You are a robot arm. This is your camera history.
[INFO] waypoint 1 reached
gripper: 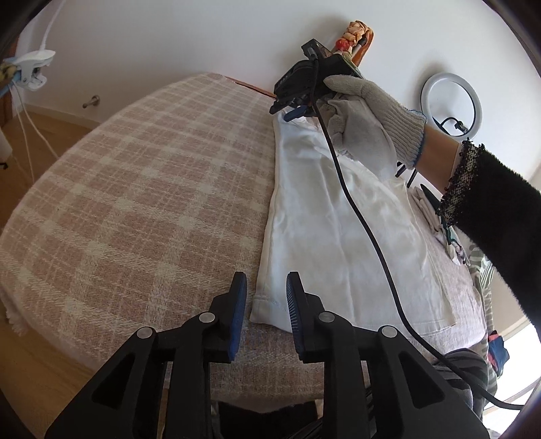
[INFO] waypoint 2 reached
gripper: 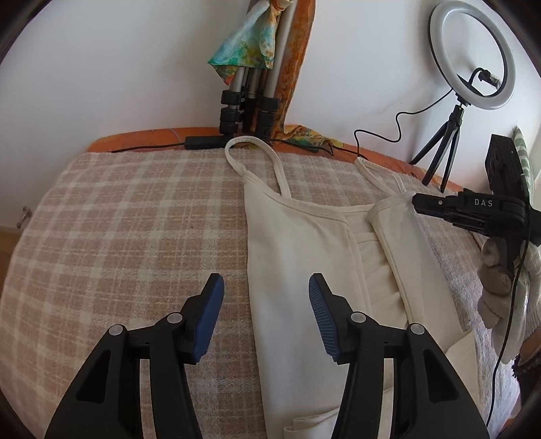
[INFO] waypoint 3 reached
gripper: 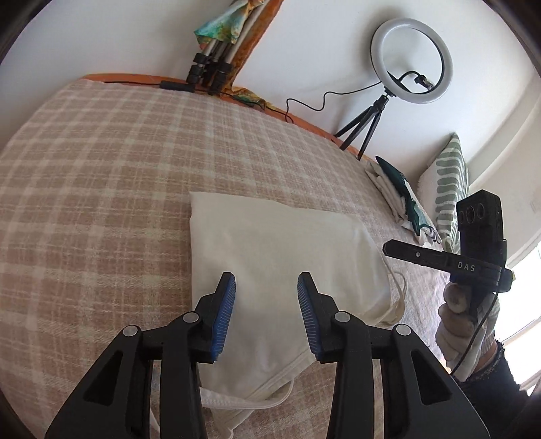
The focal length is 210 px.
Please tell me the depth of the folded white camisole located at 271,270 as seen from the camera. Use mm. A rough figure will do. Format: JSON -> {"answer_mm": 149}
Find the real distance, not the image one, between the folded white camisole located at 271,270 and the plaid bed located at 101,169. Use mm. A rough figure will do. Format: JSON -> {"answer_mm": 178}
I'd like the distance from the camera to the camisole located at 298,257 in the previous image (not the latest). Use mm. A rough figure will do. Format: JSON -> {"answer_mm": 154}
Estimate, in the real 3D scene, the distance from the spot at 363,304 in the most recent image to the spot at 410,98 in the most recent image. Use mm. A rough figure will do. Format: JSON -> {"answer_mm": 532}
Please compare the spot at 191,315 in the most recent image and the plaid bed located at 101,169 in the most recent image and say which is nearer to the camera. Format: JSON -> {"answer": "spot at 191,315 in the most recent image"}
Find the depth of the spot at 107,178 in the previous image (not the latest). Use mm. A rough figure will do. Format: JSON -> {"answer_mm": 188}
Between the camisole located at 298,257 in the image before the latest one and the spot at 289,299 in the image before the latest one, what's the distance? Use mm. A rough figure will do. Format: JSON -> {"answer_mm": 36}
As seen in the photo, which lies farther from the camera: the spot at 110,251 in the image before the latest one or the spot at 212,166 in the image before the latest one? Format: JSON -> {"answer": "spot at 212,166 in the image before the latest one"}
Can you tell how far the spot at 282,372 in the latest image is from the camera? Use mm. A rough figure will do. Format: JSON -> {"answer_mm": 106}
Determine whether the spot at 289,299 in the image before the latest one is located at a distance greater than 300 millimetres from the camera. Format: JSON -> {"answer": false}
